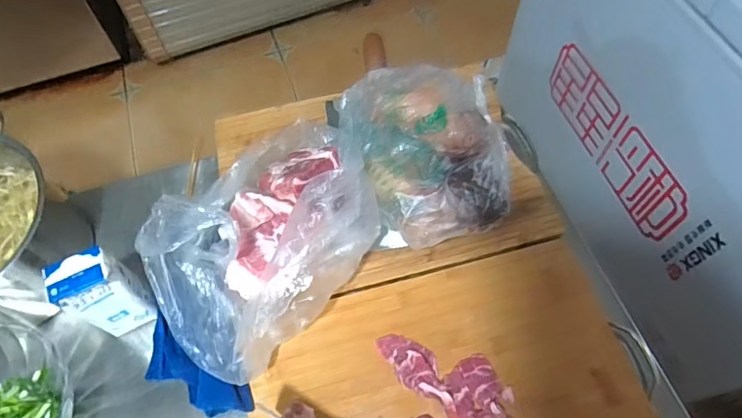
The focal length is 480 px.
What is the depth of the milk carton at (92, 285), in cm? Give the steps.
Edge pixels: (55, 262), (141, 326)
Real size ≈ 11.5 cm
Apparent size = √((141 - 55)² + (326 - 262)²) = 107 px
Depth = focal length × real size / apparent size = 480 × 11.5 / 107 = 51.6 cm
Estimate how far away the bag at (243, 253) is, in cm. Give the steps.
Edge pixels: (160, 313), (373, 192)
Real size ≈ 26.5 cm
Apparent size = √((373 - 160)² + (313 - 192)²) = 245 px
Depth = focal length × real size / apparent size = 480 × 26.5 / 245 = 51.9 cm
